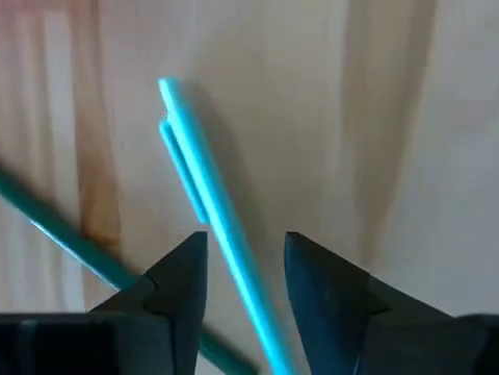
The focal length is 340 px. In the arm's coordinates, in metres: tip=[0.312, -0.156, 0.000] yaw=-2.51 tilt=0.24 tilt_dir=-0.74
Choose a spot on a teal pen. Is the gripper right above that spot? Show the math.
Teal pen: pixel (218, 225)
Where the gripper would land: (250, 240)
Error right in the image ≈ -0.011 m
Error up in the image ≈ 0.005 m
Image right, in the arm's axes = (cos(yaw), sin(yaw)) = (cos(-2.51), sin(-2.51)) = (-0.807, -0.590)
Image up, in the arm's axes = (-sin(yaw), cos(yaw)) = (0.590, -0.807)
Move = error right * image right + error up * image up = -0.011 * (-0.807, -0.590) + 0.005 * (0.590, -0.807) = (0.012, 0.002) m
Target = tip + move = (0.312, -0.156) + (0.012, 0.002) = (0.324, -0.154) m
Length of the move = sqrt(0.012^2 + 0.002^2) = 0.012 m
Lined up (within 0.02 m)? 0.012 < 0.02, so yes
